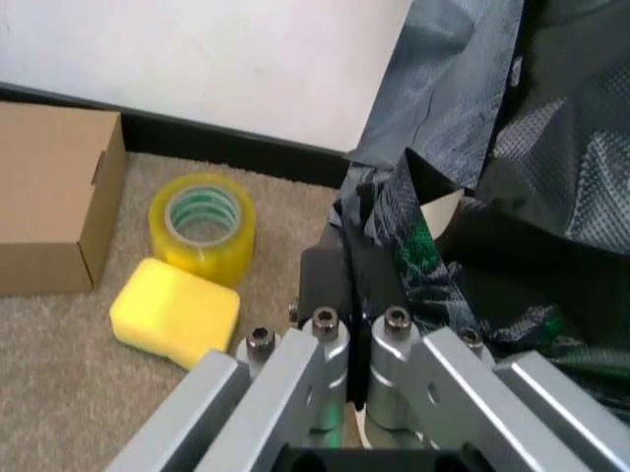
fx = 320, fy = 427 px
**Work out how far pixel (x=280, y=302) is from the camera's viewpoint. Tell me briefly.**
Estimated at 0.384m.

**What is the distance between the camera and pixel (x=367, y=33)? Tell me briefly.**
The camera is 0.410m from pixel (x=367, y=33).

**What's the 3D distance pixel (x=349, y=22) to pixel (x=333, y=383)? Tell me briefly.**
It's about 0.396m.

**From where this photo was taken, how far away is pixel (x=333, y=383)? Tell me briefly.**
Roughly 0.088m from the viewpoint.

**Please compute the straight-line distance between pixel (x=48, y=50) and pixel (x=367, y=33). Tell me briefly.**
Roughly 0.416m.

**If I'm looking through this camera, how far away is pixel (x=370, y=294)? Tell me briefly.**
Roughly 0.102m from the viewpoint.

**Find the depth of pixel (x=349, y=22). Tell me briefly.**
Approximately 0.402m.

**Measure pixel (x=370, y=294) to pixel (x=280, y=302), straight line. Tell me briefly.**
Best guess: 0.292m.

